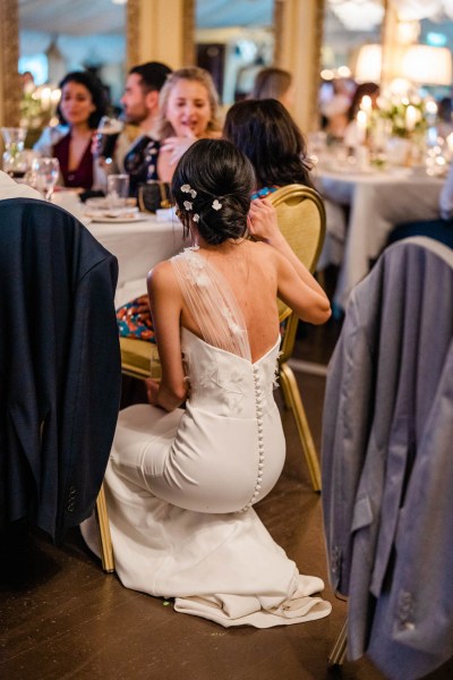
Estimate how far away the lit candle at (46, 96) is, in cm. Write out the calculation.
Edge pixels: (46, 86), (46, 110)
Physical size ≈ 13.6 cm
Apparent size = 110 - 86 = 24 px
Focal length ≈ 900 px
Depth = focal length * physical size / apparent size = 900 * 13.6 / 24 = 510.0 cm
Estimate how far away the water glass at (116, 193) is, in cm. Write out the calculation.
Edge pixels: (117, 174), (117, 207)
Physical size ≈ 11.8 cm
Apparent size = 207 - 174 = 33 px
Depth = focal length * physical size / apparent size = 900 * 11.8 / 33 = 321.8 cm
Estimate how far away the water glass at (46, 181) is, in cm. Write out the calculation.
Edge pixels: (47, 157), (47, 200)
Physical size ≈ 14.3 cm
Apparent size = 200 - 157 = 43 px
Depth = focal length * physical size / apparent size = 900 * 14.3 / 43 = 299.3 cm
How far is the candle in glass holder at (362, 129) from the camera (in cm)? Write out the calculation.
Edge pixels: (361, 109), (361, 144)
Physical size ≈ 23.2 cm
Apparent size = 144 - 109 = 35 px
Depth = focal length * physical size / apparent size = 900 * 23.2 / 35 = 596.6 cm
